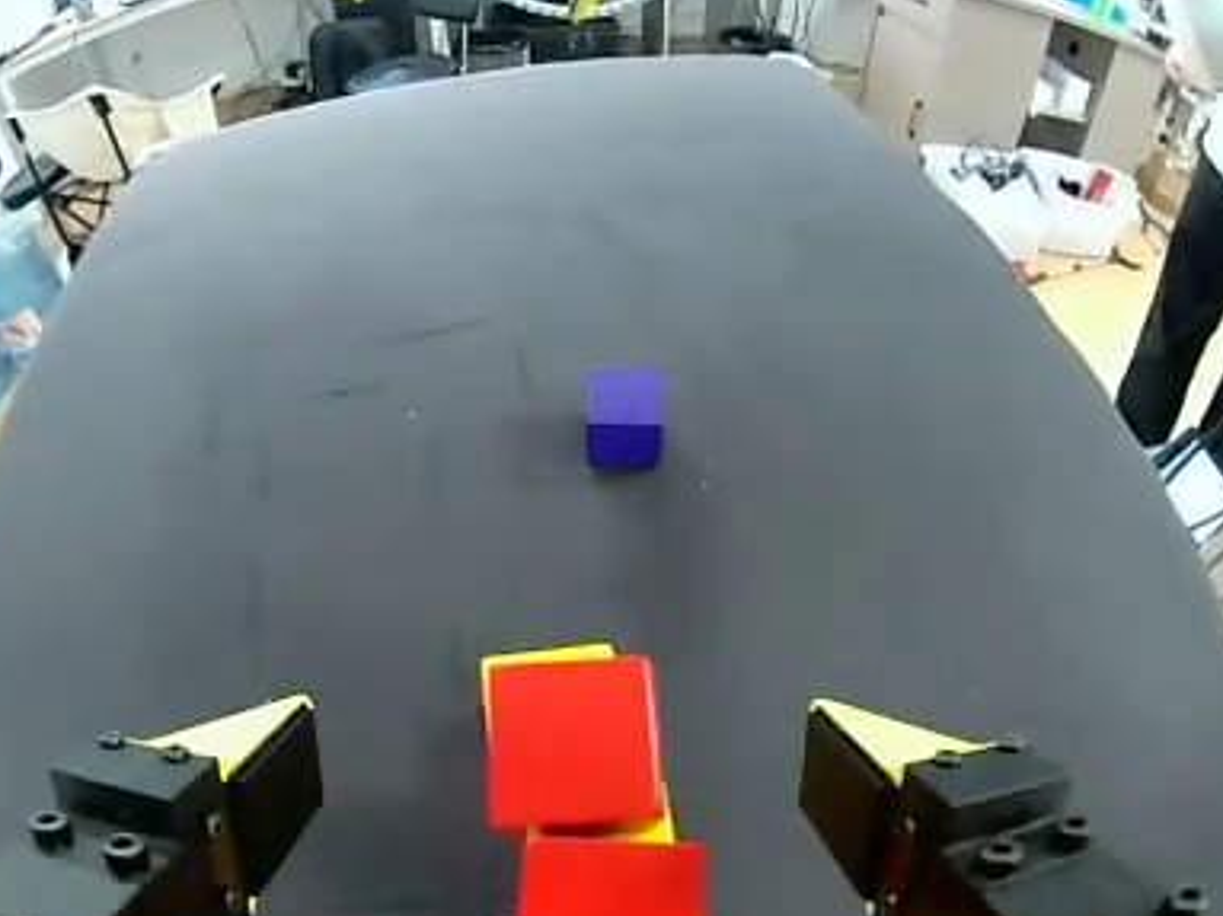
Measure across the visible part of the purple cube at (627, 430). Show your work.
True size ~ 4.2 cm
Endpoints: (627, 368), (627, 467)
Size in pixels = 467 - 368 = 99 px
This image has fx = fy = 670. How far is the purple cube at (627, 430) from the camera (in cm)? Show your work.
Distance = focal length * true size / size in pixels = 670 * 4.2 / 99 = 28.4 cm
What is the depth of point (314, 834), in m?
0.202
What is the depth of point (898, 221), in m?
0.403
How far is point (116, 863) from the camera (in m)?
0.055
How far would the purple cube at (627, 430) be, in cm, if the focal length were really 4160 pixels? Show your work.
Distance = focal length * true size / size in pixels = 4160 * 4.2 / 99 = 176.5 cm
